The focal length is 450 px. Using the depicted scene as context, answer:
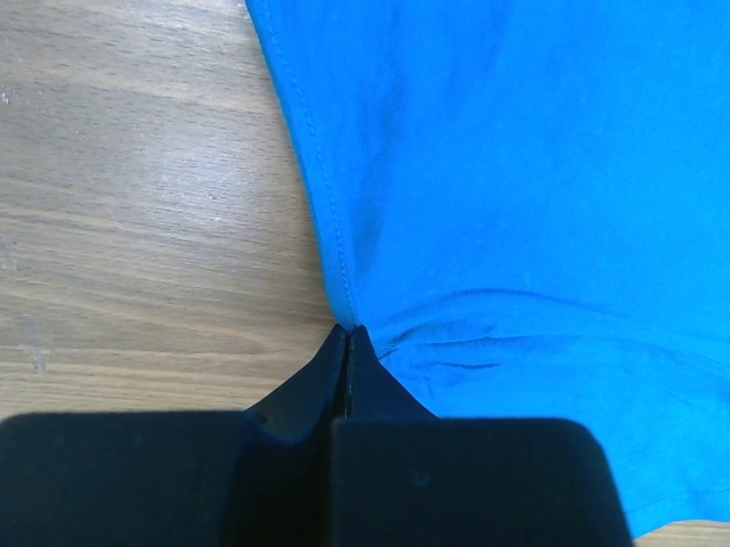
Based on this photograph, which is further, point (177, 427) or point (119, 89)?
point (119, 89)

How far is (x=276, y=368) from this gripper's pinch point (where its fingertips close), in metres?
0.04

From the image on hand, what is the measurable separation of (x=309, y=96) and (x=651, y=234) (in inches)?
4.80

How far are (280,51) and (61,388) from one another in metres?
0.14

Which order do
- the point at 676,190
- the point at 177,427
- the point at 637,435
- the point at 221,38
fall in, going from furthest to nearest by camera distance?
the point at 637,435 → the point at 676,190 → the point at 221,38 → the point at 177,427

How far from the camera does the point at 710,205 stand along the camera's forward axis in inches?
5.86

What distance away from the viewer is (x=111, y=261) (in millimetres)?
141

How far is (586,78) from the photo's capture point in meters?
0.13

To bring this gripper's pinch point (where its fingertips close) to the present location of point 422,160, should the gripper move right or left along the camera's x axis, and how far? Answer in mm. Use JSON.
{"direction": "right", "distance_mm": 22}

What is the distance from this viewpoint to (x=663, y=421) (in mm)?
198

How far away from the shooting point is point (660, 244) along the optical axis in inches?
6.04

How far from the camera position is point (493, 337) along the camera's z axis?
0.529 feet

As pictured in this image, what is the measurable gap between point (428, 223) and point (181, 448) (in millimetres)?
116

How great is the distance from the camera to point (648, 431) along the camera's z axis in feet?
0.66

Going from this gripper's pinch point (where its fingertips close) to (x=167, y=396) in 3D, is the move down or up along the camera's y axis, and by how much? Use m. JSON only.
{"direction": "down", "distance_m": 0.026}

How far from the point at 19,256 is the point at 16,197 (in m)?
0.02

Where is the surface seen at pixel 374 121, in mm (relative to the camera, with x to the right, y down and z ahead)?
(2, -44, 126)

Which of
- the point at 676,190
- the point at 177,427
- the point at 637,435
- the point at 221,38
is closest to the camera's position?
the point at 177,427

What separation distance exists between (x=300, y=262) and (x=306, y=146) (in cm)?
3.9

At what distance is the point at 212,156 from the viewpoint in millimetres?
128

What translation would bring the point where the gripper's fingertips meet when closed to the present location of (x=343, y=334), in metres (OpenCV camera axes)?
(-0.001, -0.002, -0.017)

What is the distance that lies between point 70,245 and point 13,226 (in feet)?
0.05

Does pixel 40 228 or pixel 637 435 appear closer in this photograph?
pixel 40 228

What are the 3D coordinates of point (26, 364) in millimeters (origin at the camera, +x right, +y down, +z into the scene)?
(-121, 30, 156)

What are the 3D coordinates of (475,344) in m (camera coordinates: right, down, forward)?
(0.039, 0.024, 0.162)

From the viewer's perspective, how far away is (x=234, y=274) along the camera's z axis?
146 millimetres

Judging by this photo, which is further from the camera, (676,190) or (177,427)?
(676,190)
